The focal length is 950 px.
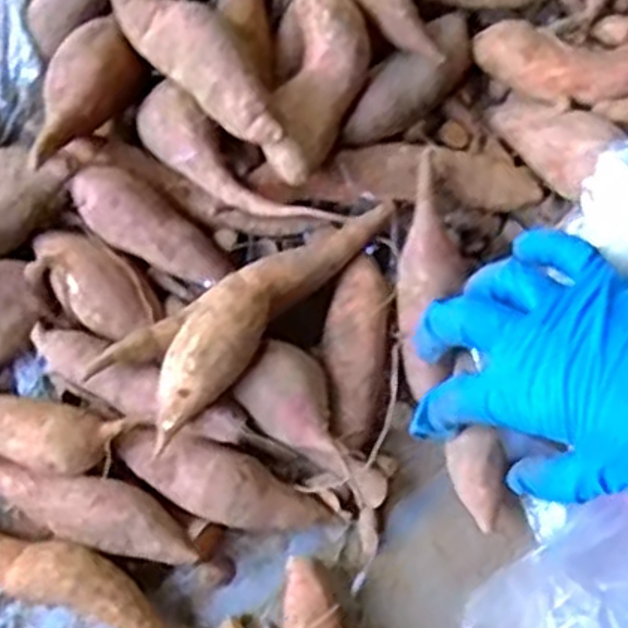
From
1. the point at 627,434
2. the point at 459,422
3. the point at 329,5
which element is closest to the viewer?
the point at 627,434

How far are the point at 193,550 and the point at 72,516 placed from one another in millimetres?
56

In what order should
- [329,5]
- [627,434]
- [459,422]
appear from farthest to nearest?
[329,5] > [459,422] > [627,434]

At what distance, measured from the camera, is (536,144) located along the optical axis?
46.2 centimetres

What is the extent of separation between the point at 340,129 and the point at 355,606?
22.2cm

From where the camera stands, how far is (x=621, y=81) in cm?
44.9

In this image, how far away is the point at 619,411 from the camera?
0.362 meters

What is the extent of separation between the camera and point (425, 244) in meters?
0.439

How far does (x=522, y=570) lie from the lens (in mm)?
406

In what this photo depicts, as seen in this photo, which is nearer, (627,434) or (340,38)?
(627,434)

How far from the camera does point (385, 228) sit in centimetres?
45.4

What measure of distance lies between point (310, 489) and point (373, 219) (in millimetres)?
130

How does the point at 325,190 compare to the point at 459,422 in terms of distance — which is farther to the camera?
the point at 325,190

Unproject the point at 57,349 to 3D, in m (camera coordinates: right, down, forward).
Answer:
(-0.117, 0.016, 0.439)

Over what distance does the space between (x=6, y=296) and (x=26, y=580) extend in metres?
0.128

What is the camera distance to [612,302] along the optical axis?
384 millimetres

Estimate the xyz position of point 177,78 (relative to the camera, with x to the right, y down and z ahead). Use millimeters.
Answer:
(-65, -112, 460)

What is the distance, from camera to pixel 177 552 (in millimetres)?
418

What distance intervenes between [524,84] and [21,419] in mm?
287

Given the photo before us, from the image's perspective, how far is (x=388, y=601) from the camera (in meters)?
0.435

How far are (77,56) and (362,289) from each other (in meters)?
0.174

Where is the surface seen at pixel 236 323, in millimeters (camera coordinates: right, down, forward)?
(-33, 4, 409)

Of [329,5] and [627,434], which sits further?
[329,5]
